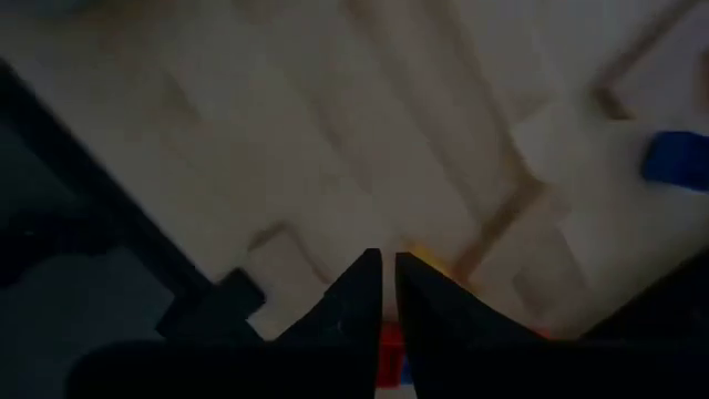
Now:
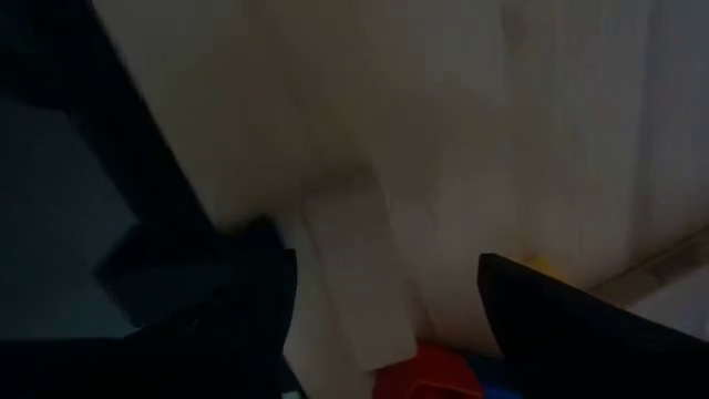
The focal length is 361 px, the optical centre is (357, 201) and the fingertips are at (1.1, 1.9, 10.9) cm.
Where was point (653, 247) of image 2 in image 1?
[490, 215]
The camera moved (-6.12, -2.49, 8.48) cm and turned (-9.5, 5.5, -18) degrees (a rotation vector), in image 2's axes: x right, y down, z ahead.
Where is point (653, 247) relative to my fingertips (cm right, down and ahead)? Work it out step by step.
Match in image 1: (490, 215)
Lens distortion: small
Without the rotation = (490, 215) rotated by (9.5, -5.5, 18) degrees = (451, 190)
Disparity in x = 451 - 653 = -202 px
Pixels from centre = 451 - 357 = 94 px
Depth = (focal length * move right - pixels from centre * move ahead) / disparity = (361 * (-6.12) - 94 * 8.48) / (-202) = (-2209.32 - 797.12) / (-202) = -3006.44 / (-202) = 14.9 cm
Right of the camera ~ 12.4 cm
Down from the camera ~ 1.9 cm
From the fingertips = (right, down, depth) - fingertips = (12.4, 1.9, 14.9) - (1.1, 1.9, 10.9) = (11.3, 0.0, 4.0) cm
Is that point where the fingertips would close? no
